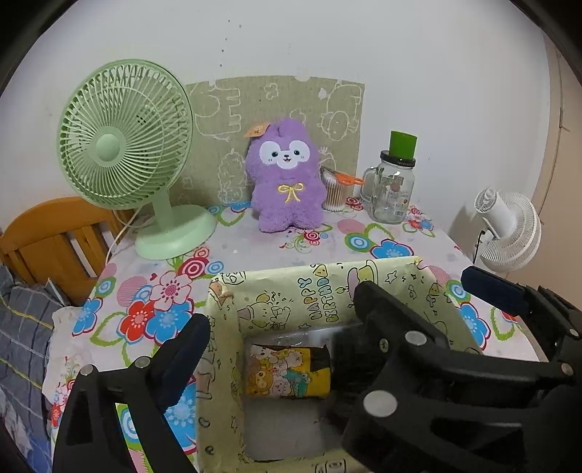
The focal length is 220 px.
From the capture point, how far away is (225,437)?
0.316 feet

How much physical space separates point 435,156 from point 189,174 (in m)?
0.643

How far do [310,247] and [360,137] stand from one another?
0.299 metres

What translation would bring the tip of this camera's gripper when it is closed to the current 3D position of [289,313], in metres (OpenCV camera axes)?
(-0.003, 0.020, 0.072)

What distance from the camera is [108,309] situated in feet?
0.805

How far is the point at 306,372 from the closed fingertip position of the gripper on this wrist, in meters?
0.076

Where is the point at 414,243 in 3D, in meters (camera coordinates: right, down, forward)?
(0.228, -0.019, 0.379)

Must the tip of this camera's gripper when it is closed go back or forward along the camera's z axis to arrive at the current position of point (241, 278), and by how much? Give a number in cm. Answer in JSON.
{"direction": "forward", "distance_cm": 4.4}

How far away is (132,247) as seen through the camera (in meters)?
0.364

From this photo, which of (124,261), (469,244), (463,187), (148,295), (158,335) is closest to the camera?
(158,335)

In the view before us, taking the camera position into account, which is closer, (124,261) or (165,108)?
(165,108)

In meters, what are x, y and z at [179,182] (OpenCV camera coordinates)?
(-0.258, -0.164, 0.444)

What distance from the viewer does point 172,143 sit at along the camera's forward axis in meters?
0.224

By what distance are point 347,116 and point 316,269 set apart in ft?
1.326

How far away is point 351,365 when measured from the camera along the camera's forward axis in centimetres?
17.0

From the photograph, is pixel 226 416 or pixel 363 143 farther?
pixel 363 143

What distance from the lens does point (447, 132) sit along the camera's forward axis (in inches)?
17.67

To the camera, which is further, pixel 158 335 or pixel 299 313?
pixel 158 335

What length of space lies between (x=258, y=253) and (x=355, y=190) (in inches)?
11.34

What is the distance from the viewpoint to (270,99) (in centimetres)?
37.3

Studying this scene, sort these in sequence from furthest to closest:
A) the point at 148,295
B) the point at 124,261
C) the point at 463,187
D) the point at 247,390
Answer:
1. the point at 463,187
2. the point at 124,261
3. the point at 148,295
4. the point at 247,390

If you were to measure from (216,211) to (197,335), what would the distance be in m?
0.407

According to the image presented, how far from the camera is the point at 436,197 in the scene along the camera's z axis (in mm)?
583

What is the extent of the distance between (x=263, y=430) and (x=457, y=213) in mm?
842

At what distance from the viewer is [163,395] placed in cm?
6.1

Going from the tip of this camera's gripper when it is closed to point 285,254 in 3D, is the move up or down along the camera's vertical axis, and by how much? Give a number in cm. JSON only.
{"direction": "up", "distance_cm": 3.4}

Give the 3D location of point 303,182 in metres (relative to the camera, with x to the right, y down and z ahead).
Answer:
(0.018, -0.124, 0.373)
